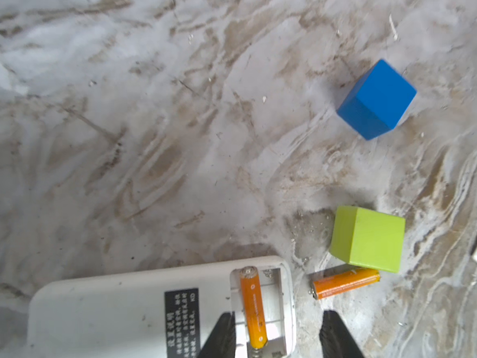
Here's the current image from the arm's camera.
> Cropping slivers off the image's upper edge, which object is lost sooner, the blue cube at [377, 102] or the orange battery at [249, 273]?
The blue cube
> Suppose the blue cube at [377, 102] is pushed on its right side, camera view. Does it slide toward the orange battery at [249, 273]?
Yes
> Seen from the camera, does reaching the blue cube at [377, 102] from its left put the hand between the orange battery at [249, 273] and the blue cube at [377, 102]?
Yes
